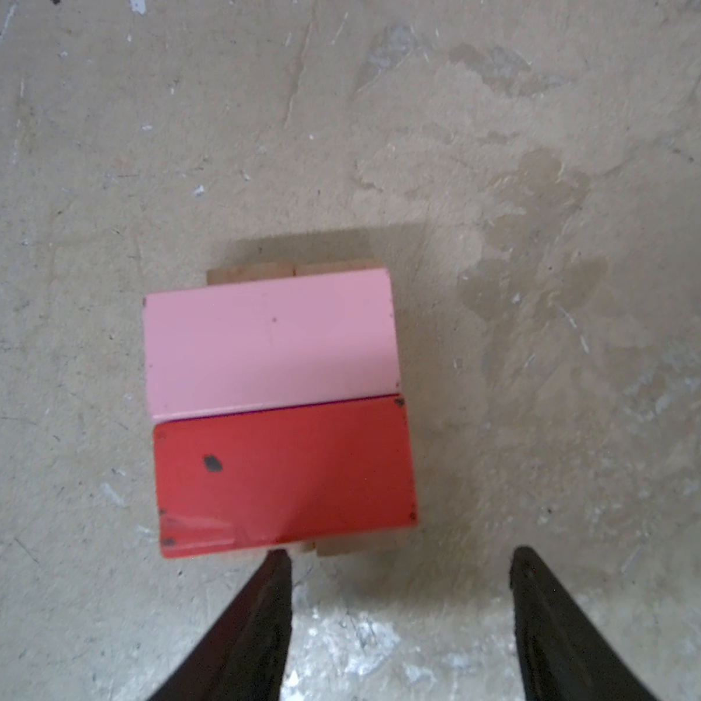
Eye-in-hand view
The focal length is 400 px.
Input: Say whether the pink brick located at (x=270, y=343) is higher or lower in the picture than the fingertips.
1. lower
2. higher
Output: 2
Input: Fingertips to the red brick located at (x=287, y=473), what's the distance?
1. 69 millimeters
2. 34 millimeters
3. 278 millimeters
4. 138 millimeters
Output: 2
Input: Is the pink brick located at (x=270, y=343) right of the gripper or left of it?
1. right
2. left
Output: 2
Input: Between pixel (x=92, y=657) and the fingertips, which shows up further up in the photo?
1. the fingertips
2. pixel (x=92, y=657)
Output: 1
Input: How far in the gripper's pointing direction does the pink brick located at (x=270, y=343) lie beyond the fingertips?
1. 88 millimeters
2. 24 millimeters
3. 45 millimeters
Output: 2
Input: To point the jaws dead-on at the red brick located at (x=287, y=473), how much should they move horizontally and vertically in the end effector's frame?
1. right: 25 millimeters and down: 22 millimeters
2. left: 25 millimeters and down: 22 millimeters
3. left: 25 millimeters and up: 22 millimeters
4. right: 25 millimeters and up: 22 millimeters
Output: 3
